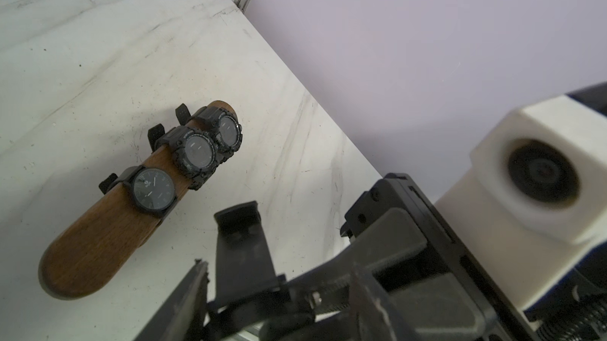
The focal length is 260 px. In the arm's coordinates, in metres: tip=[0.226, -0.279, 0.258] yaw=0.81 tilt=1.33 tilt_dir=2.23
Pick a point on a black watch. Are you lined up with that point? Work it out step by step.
Black watch: pixel (147, 182)
Where the gripper would land, going straight down: (274, 283)
Error right in the picture ≈ -0.060 m
Error up in the picture ≈ 0.110 m
Picture right, in the arm's axes = (cos(yaw), sin(yaw)) = (cos(0.81), sin(0.81)) = (0.689, 0.724)
Picture up, in the arm's axes = (-sin(yaw), cos(yaw)) = (-0.724, 0.689)
Move = error right × picture right + error up × picture up = -0.060 × (0.689, 0.724) + 0.110 × (-0.724, 0.689) = (-0.121, 0.032) m
New position = tip + move = (0.226, -0.279) + (-0.121, 0.032) = (0.105, -0.247) m
Length of the move = √((-0.121)² + 0.032²) = 0.125 m
Lined up (within 0.02 m)? 0.125 ≥ 0.02, so no
